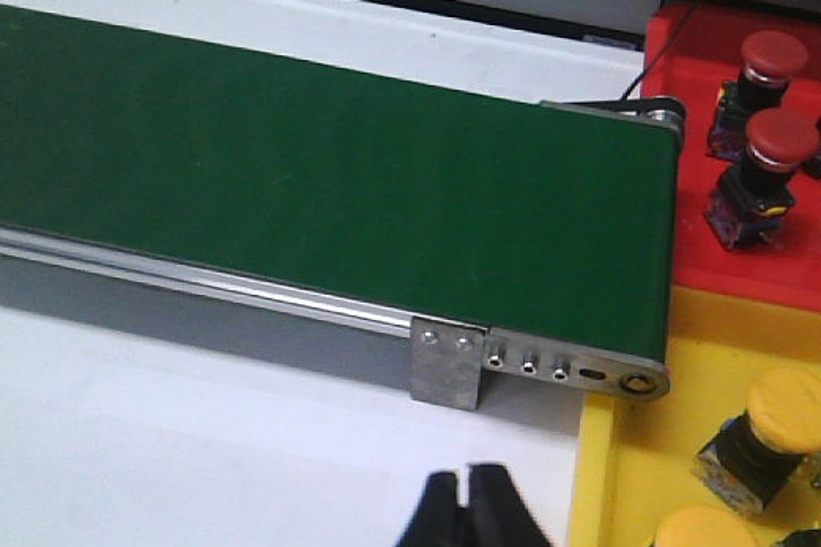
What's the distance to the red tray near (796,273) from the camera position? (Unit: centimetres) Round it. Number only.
45
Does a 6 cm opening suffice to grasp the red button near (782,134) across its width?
yep
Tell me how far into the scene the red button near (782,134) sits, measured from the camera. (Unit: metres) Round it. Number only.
0.41
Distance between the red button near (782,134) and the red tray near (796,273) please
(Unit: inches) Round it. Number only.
3
